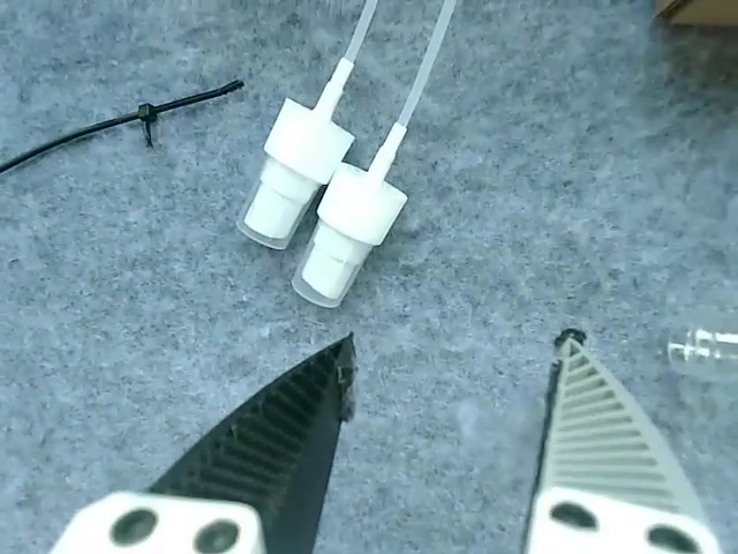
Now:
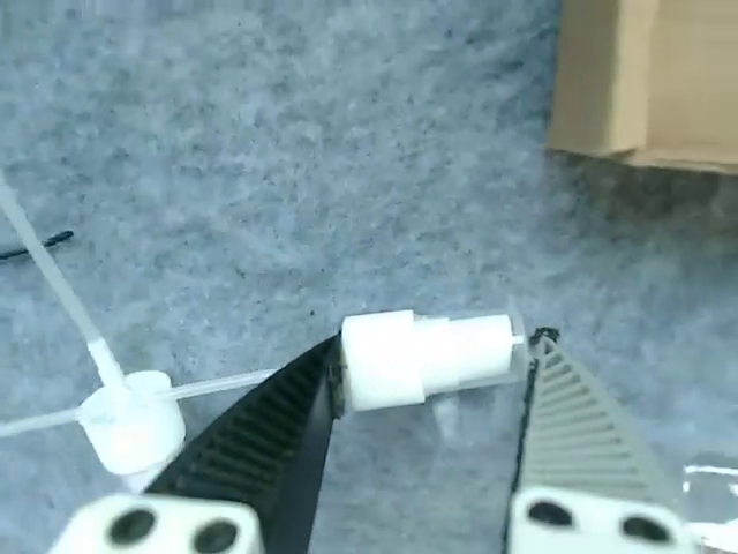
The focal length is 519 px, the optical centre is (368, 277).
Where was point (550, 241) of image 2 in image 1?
[650, 106]
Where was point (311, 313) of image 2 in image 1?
[434, 164]
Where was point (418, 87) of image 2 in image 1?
out of view
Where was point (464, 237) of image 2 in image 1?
[574, 100]
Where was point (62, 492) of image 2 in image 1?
[189, 328]
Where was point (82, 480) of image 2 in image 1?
[209, 317]
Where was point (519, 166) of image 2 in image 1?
[628, 38]
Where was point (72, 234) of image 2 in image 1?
[241, 85]
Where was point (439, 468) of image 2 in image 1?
[532, 319]
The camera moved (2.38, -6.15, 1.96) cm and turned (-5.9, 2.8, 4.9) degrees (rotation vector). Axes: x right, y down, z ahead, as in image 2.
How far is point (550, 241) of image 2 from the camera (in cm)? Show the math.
Same point in image 1: (650, 106)
Lens distortion: small
Corrected for the turn = (650, 106) rotated by (5.9, -2.8, -4.9) degrees = (611, 26)
Parallax in y = 26 - 241 = -215 px
Pixels from centre = 26 - 277 = -251 px
Depth = (focal length * move down - pixels from centre * move ahead) / parallax = (519 * (-6.15) - (-251) * 1.96) / (-215) = (-3191.85 - (-491.96)) / (-215) = -2699.89 / (-215) = 12.6 cm
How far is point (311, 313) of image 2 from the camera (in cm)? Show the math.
Same point in image 1: (434, 164)
Lens distortion: small
Corrected for the turn = (434, 164) rotated by (5.9, -2.8, -4.9) degrees = (397, 103)
Parallax in y = 103 - 313 = -210 px
Pixels from centre = 103 - 277 = -174 px
Depth = (focal length * move down - pixels from centre * move ahead) / parallax = (519 * (-6.15) - (-174) * 1.96) / (-210) = (-3191.85 - (-341.04)) / (-210) = -2850.81 / (-210) = 13.6 cm
